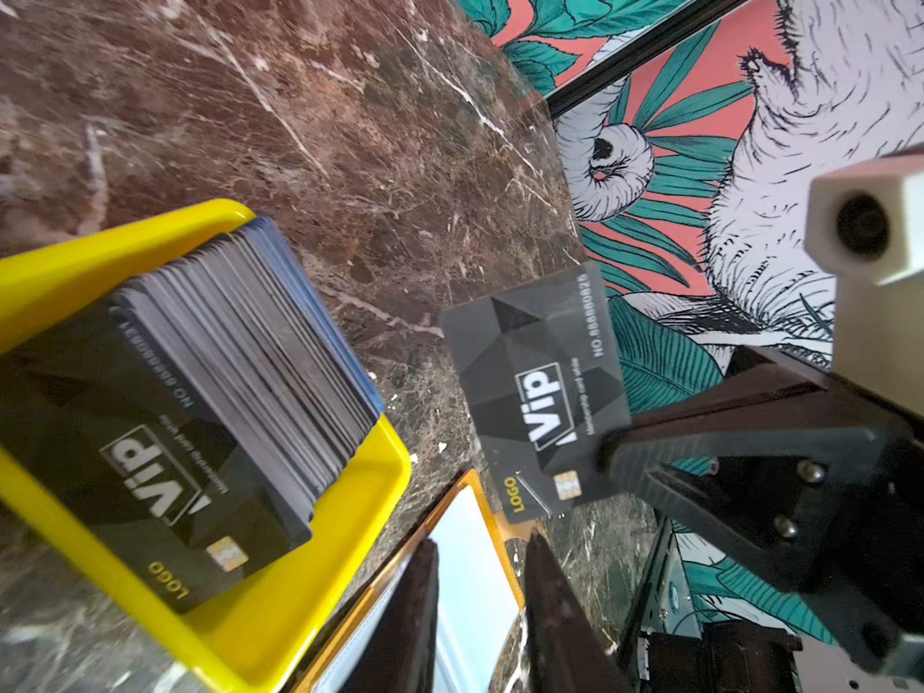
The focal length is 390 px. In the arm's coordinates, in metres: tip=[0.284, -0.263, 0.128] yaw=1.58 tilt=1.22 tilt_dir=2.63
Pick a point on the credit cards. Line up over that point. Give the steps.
Credit cards: at (175, 384)
Going straight down, the gripper lands at: (239, 560)
Gap right in the picture ~ -0.052 m
Gap up in the picture ~ 0.042 m
Picture right, in the arm's axes = (cos(yaw), sin(yaw)) = (cos(1.58), sin(1.58)) = (-0.009, 1.000)
Picture up, in the arm's axes = (-sin(yaw), cos(yaw)) = (-1.000, -0.009)
Move = gap right * picture right + gap up * picture up = -0.052 * (-0.009, 1.000) + 0.042 * (-1.000, -0.009) = (-0.042, -0.052) m
New position = tip + move = (0.284, -0.263) + (-0.042, -0.052) = (0.242, -0.315) m
Length of the move = sqrt((-0.042)**2 + (-0.052)**2) = 0.067 m
Lined up before moving (within 0.02 m)? 0.067 >= 0.02, so no
